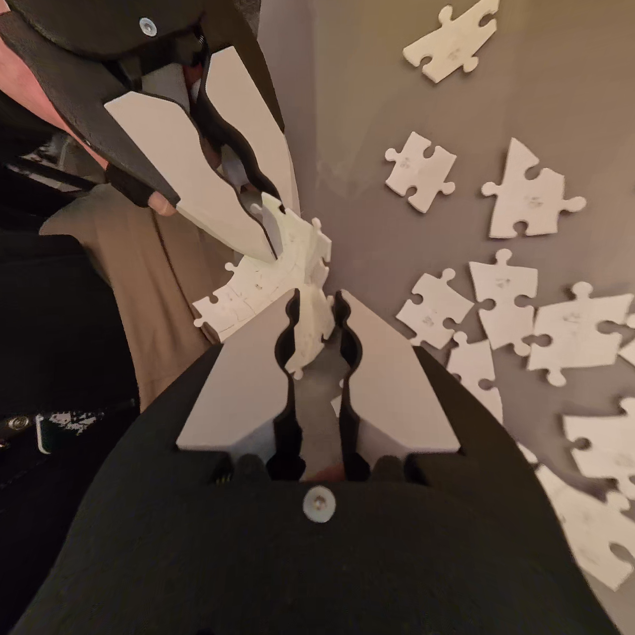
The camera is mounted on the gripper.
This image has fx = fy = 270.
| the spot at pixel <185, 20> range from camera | 11.5 cm |
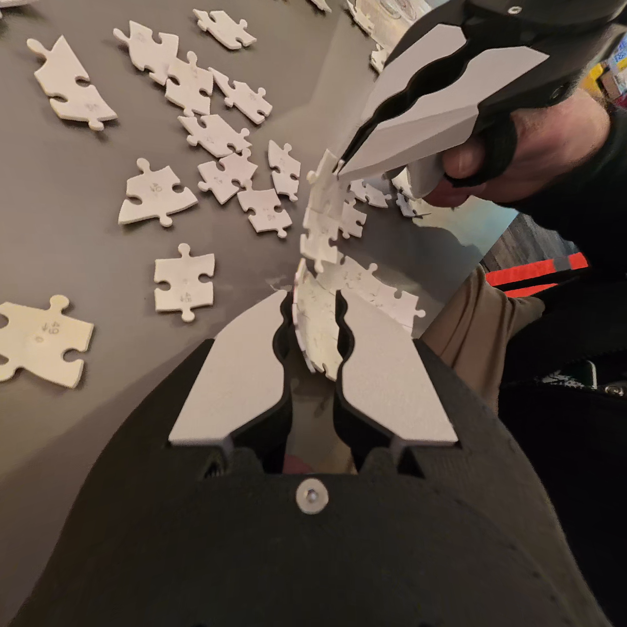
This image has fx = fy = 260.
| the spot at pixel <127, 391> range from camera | 11.3 cm |
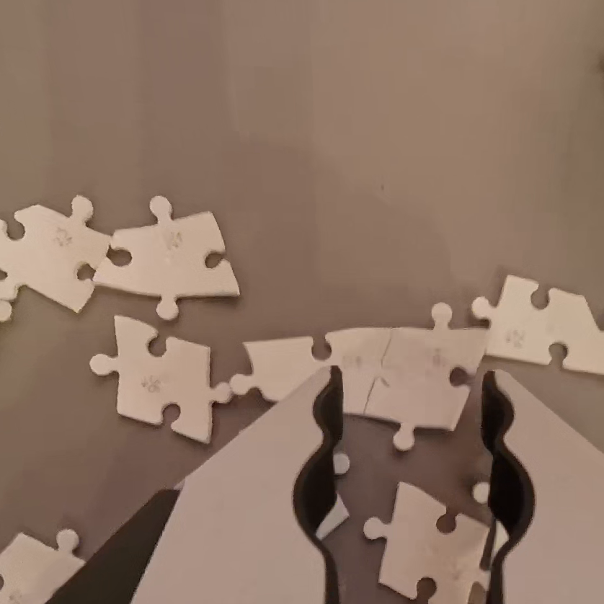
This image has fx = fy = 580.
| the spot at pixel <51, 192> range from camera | 19.6 cm |
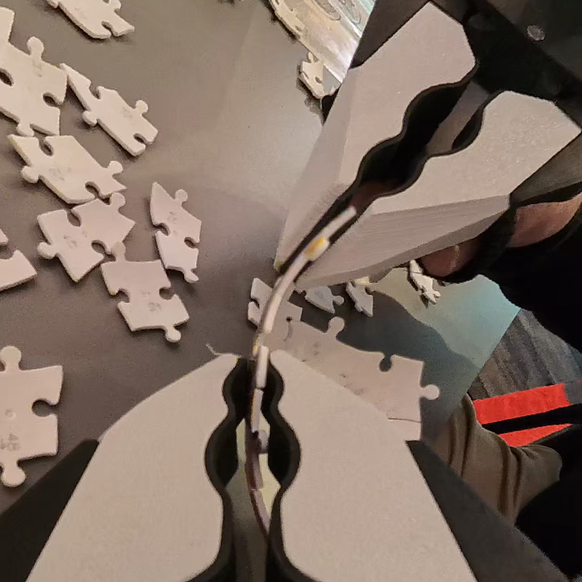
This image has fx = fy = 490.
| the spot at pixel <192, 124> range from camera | 26.4 cm |
